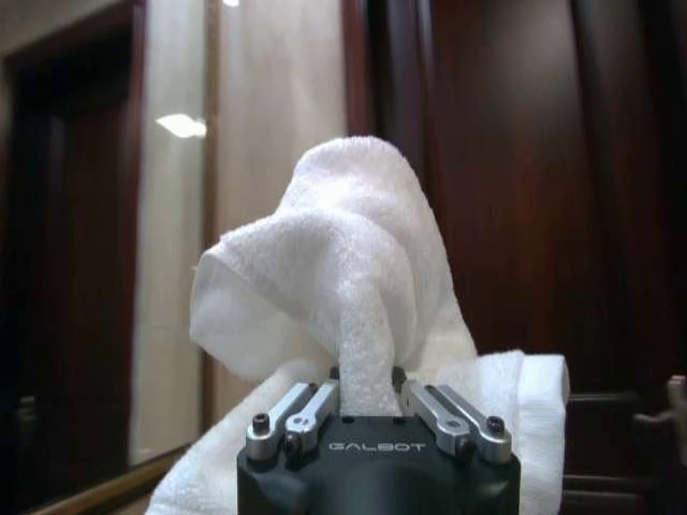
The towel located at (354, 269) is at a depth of 17.7 centimetres.
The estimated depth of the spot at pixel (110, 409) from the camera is 126.3 centimetres.
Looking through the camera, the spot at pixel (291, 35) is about 110.1 centimetres away.
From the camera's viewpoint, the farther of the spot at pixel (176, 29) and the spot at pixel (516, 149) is the spot at pixel (176, 29).
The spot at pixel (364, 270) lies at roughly 17.7 centimetres from the camera.
